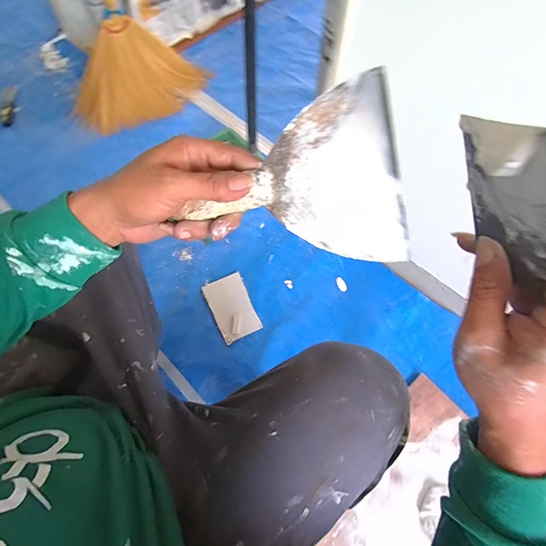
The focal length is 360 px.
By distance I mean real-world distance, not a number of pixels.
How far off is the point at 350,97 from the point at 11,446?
42.0 cm

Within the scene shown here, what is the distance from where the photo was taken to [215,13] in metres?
1.283

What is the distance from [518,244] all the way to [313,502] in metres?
0.257

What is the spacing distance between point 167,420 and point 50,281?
201mm

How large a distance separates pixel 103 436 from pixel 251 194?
0.295 m

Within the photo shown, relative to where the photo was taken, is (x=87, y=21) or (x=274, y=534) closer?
(x=274, y=534)

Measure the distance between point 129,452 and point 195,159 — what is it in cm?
30.0

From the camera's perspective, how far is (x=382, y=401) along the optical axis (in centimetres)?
30.7

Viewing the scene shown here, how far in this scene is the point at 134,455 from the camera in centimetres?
36.6

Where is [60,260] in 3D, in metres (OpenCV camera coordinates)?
(-0.180, -0.011, 0.301)

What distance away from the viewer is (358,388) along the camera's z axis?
304 mm

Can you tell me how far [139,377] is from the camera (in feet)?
1.425

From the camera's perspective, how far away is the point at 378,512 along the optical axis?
0.700 m

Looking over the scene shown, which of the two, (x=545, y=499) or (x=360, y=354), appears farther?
(x=360, y=354)

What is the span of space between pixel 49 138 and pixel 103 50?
331mm

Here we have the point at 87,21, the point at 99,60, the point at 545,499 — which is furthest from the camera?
the point at 87,21

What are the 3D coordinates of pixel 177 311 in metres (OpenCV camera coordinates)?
(-0.237, 0.095, 0.884)

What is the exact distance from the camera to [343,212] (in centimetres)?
27.3

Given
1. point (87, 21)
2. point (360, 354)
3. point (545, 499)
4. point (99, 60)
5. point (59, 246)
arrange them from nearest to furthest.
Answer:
point (545, 499), point (59, 246), point (360, 354), point (99, 60), point (87, 21)

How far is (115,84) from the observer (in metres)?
1.153

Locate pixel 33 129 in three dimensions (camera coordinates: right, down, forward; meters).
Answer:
(-0.770, -0.462, 1.145)

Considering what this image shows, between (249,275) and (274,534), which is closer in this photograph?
(274,534)

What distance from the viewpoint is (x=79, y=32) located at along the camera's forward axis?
1.283 metres
